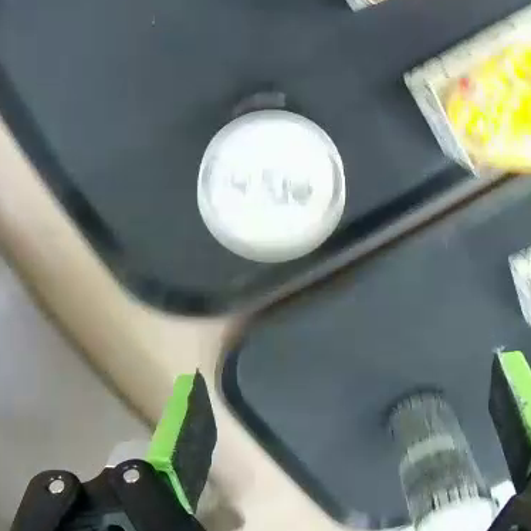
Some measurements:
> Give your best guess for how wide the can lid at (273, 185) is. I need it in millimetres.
51 millimetres
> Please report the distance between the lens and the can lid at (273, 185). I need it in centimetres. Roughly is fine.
17 centimetres
